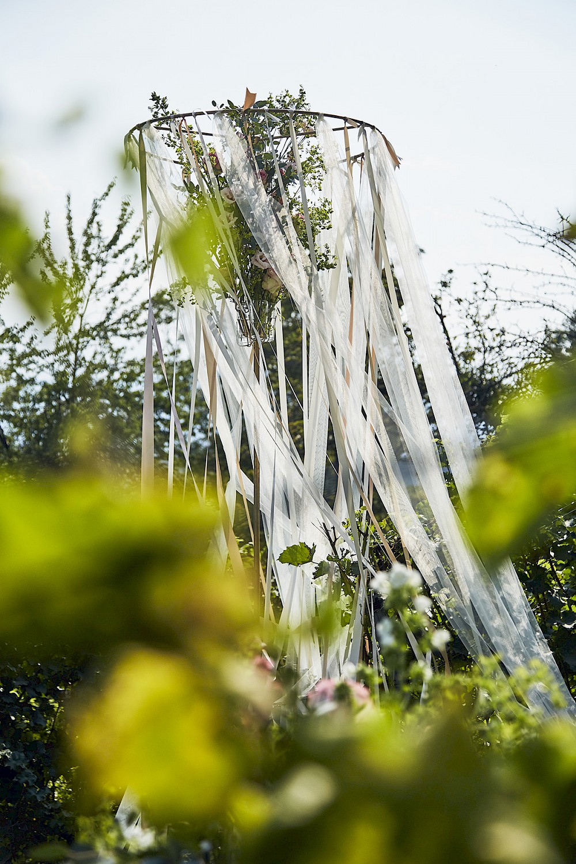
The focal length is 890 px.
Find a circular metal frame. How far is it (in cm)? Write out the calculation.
Position in the image: (261, 112)
Opposite edges: (136, 124), (383, 134)
Span in the image = √((383 − 136)² + (134 − 124)²) = 247 px
True span ≈ 80.6 cm
Depth = focal length × true span / span in the image = 890 × 80.6 / 247 = 290.4 cm
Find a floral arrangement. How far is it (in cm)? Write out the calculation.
Position in the image: (222, 202)
Opposite edges: (250, 342), (257, 102)
Span in the image = √((257 − 250)² + (342 − 102)²) = 240 px
True span ≈ 77.5 cm
Depth = focal length × true span / span in the image = 890 × 77.5 / 240 = 287.4 cm
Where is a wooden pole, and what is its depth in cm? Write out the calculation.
Position in the image: (256, 502)
Opposite edges: (256, 344), (258, 616)
Span in the image = √((258 − 256)² + (616 − 344)²) = 272 px
True span ≈ 70.8 cm
Depth = focal length × true span / span in the image = 890 × 70.8 / 272 = 231.7 cm
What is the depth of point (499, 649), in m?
2.277
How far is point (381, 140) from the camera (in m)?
2.870
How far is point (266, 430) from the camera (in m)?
2.662
